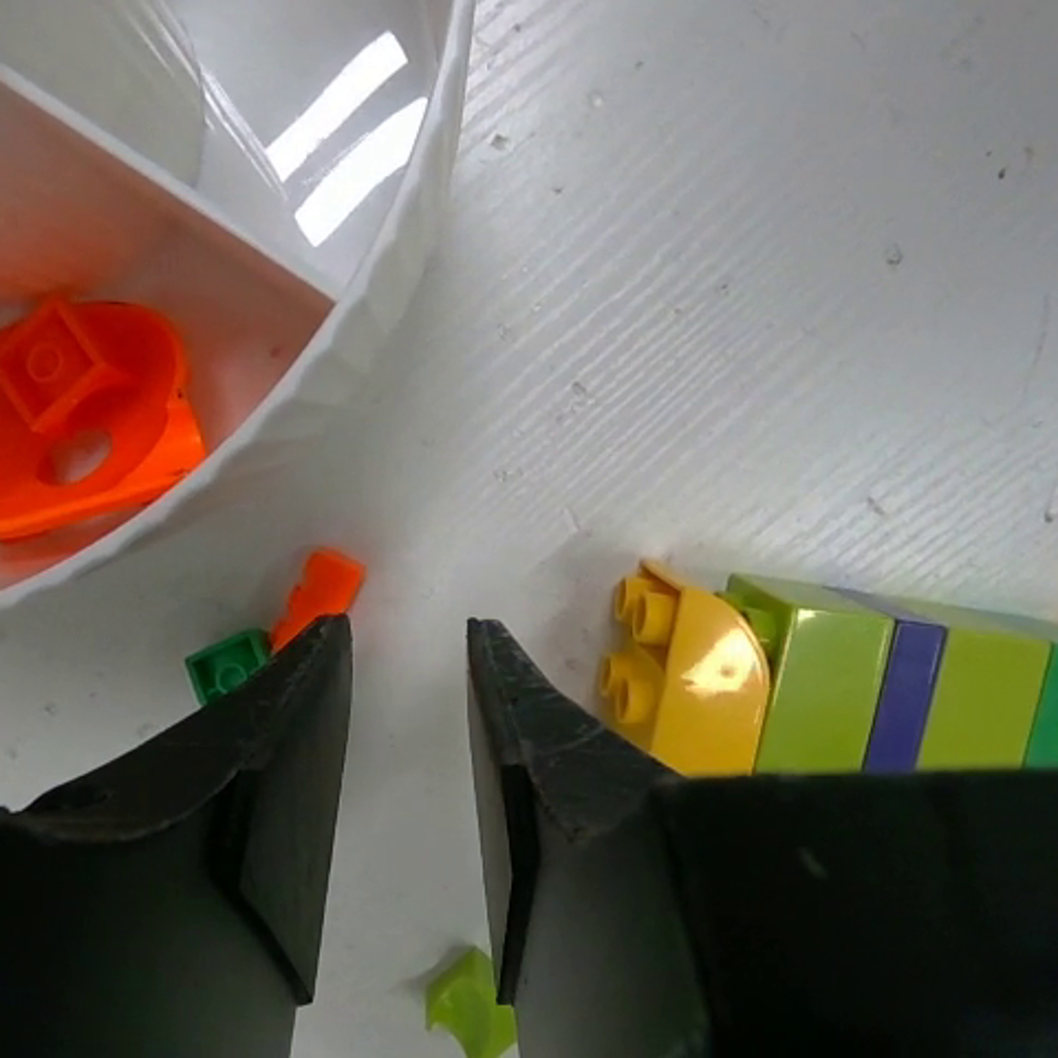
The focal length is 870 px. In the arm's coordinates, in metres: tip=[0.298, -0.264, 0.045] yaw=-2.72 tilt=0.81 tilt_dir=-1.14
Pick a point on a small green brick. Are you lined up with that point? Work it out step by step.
Small green brick: pixel (221, 666)
Going straight down, the gripper lands at: (409, 606)
Offset right in the picture ~ -0.038 m
Offset up in the picture ~ -0.011 m
Picture right, in the arm's axes = (cos(yaw), sin(yaw)) = (cos(-2.72), sin(-2.72)) = (-0.912, -0.409)
Picture up, in the arm's axes = (-sin(yaw), cos(yaw)) = (0.409, -0.912)
Move = offset right * picture right + offset up * picture up = -0.038 * (-0.912, -0.409) + (-0.011) * (0.409, -0.912) = (0.030, 0.026) m
Target = tip + move = (0.298, -0.264) + (0.030, 0.026) = (0.328, -0.238) m
Length of the move = sqrt(0.030**2 + 0.026**2) = 0.040 m
Lined up (within 0.02 m)? 0.040 >= 0.02, so no
